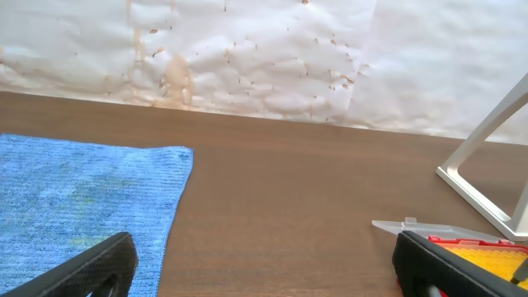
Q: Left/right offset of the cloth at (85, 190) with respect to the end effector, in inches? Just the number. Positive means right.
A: -9.2
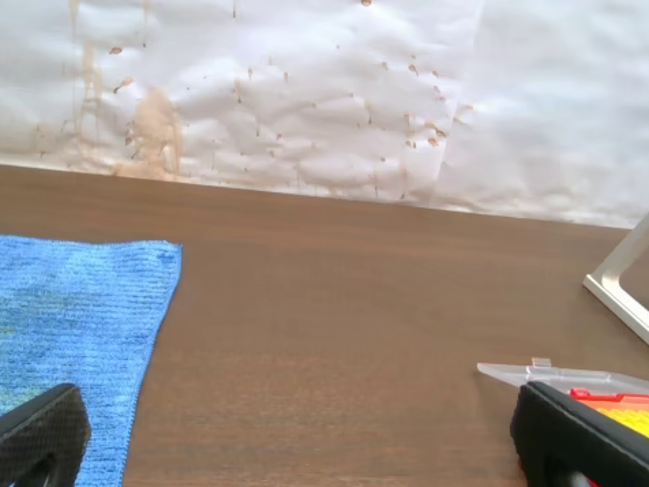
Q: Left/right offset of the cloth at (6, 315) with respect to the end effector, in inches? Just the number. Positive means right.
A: -9.1
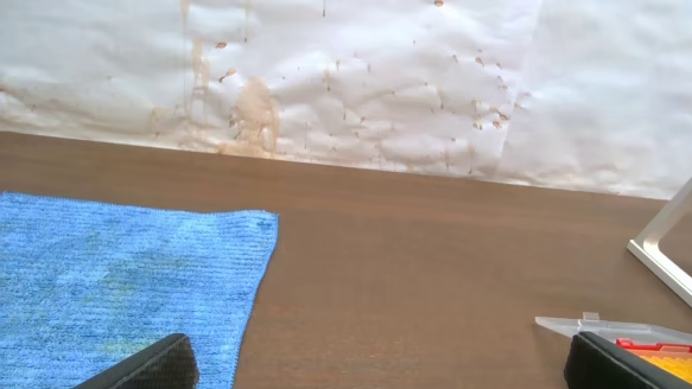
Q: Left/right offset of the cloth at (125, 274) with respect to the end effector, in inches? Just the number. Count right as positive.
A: -9.1
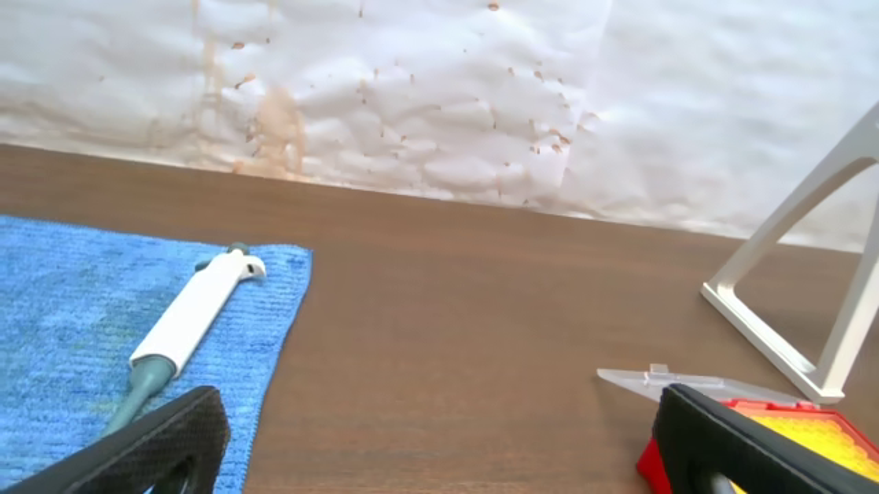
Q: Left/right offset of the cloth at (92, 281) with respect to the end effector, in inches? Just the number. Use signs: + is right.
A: -11.3
